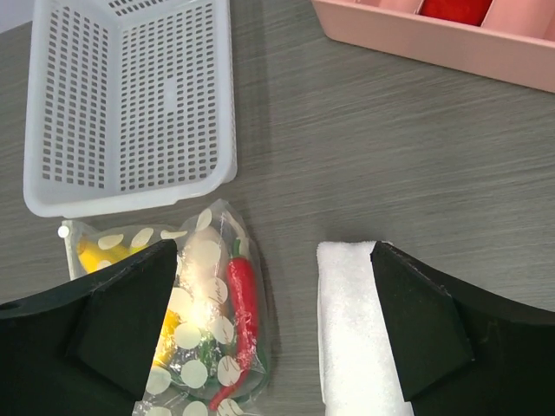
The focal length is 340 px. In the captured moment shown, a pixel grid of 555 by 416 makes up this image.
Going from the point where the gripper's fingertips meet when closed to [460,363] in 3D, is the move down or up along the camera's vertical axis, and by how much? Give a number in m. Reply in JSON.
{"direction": "down", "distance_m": 0.018}

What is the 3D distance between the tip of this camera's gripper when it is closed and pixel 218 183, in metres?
0.181

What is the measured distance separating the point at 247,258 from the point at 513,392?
1.045ft

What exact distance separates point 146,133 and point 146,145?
0.018 metres

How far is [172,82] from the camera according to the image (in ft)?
1.549

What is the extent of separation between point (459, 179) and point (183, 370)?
355mm

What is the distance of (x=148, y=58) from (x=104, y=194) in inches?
8.18

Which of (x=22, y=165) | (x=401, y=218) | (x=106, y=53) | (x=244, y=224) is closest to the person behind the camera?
(x=401, y=218)

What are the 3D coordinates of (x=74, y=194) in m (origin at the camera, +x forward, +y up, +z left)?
(0.425, 0.016, 0.259)

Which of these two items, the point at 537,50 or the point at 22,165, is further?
the point at 22,165

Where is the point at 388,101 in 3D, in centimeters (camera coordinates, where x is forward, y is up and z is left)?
(38.6, 12.1, -12.5)

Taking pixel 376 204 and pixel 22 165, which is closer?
pixel 376 204

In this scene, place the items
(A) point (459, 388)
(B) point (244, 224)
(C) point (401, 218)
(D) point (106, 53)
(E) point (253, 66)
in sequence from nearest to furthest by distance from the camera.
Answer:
(A) point (459, 388) < (C) point (401, 218) < (B) point (244, 224) < (E) point (253, 66) < (D) point (106, 53)

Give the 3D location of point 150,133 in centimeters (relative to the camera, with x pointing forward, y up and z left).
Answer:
(47.0, 10.4, 17.8)

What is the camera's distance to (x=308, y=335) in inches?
14.73

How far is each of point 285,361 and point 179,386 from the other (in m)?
0.117

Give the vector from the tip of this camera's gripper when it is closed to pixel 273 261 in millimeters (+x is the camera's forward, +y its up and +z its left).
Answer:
(249, -45, 3)

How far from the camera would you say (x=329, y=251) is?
0.318m

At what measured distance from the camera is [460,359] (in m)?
0.077

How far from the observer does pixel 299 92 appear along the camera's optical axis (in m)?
0.420

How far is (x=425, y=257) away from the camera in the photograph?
0.351m

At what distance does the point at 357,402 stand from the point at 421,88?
326mm

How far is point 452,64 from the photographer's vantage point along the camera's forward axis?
357 millimetres

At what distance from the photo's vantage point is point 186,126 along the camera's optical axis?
45.4 cm

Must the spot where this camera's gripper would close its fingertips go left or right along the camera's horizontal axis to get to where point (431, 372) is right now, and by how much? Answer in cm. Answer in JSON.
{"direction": "right", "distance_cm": 4.4}

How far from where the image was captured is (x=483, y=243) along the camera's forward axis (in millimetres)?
337

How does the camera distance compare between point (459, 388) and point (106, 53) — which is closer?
point (459, 388)
